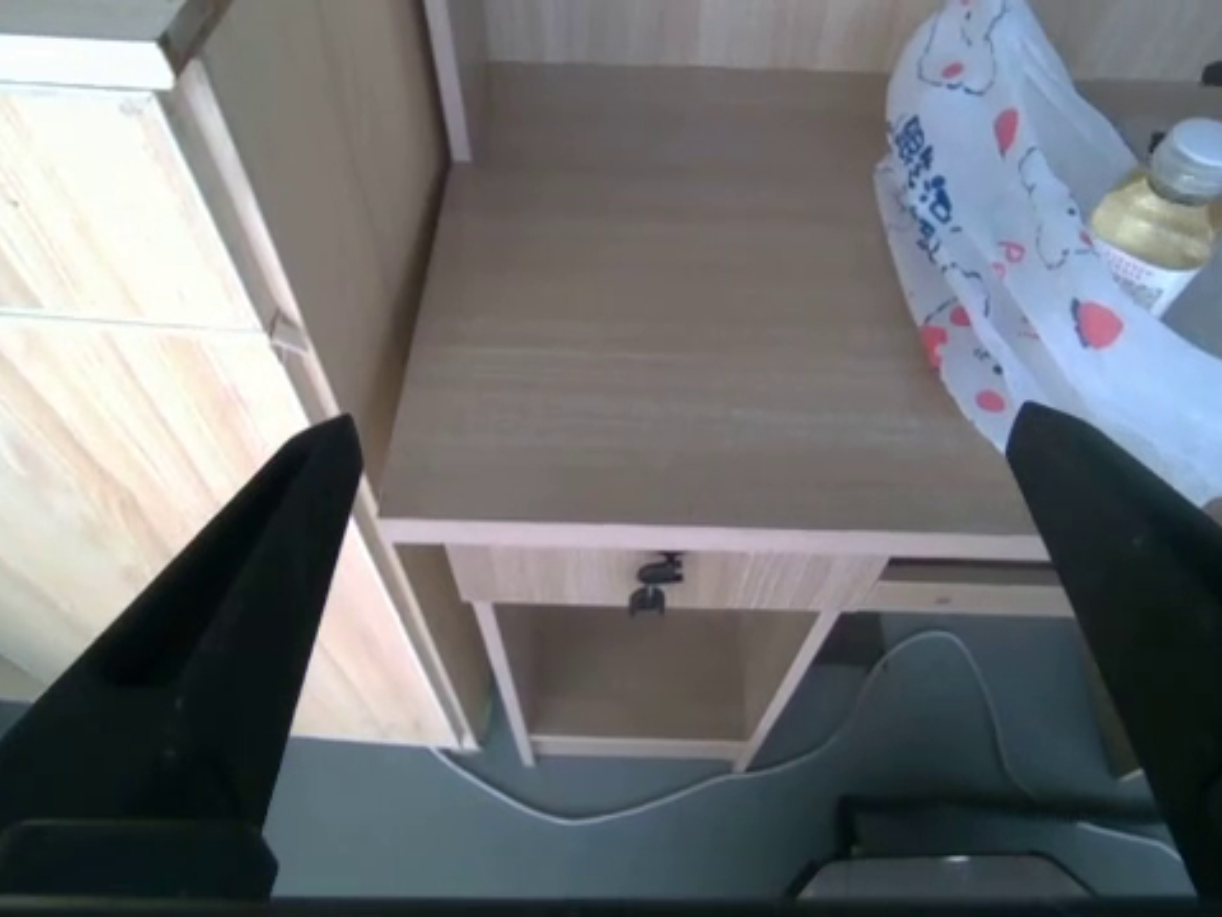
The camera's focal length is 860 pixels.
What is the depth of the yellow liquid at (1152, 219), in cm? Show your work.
Real size ≈ 5.3 cm
Edges: (1104, 201), (1216, 243)
Apparent size = sqrt((1216 - 1104)^2 + (243 - 201)^2) = 120 px
Depth = focal length * real size / apparent size = 860 * 5.3 / 120 = 38.0 cm
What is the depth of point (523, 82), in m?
0.659
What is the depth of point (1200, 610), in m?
0.087
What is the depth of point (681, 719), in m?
0.929
